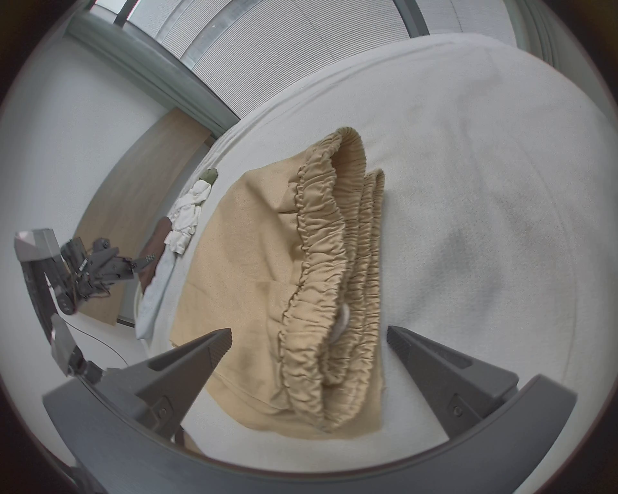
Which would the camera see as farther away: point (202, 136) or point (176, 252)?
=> Point (202, 136).
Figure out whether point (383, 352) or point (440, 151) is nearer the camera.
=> Point (383, 352).
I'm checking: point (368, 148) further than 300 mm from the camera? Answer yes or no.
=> No.
